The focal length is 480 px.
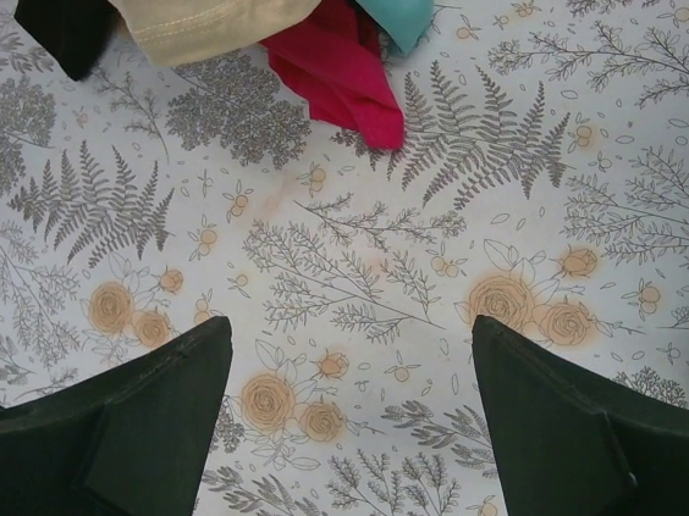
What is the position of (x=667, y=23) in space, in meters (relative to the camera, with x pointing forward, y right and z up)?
(0.297, 0.204, 0.148)

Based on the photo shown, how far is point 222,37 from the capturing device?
0.637ft

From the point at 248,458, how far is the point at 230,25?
0.904 ft

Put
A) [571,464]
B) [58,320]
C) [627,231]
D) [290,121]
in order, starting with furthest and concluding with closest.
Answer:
[58,320] → [290,121] → [627,231] → [571,464]

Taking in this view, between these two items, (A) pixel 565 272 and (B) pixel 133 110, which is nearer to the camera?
(A) pixel 565 272

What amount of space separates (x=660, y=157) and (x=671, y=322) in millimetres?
101

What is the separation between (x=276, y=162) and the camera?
13.91 inches

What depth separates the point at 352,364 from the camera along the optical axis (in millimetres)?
324

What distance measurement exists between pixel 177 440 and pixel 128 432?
0.02 metres

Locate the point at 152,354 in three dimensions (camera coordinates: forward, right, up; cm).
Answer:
(11.1, -4.4, -2.2)

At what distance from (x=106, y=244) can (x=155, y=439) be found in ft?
1.08

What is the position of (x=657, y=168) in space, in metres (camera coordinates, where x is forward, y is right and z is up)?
(0.290, 0.194, 0.055)

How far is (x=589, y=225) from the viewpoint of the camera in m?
0.30

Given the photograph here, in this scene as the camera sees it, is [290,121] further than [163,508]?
Yes

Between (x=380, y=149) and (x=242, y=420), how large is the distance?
214 millimetres

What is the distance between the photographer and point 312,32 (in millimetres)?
308

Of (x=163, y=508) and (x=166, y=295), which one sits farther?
(x=166, y=295)

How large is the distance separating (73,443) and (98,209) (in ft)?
1.19

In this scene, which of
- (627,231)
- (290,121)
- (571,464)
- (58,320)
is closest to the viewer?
(571,464)

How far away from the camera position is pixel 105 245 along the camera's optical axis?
38.2cm

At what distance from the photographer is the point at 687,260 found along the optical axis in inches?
11.05

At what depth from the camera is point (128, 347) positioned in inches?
14.49

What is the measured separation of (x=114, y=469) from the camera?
7.9cm
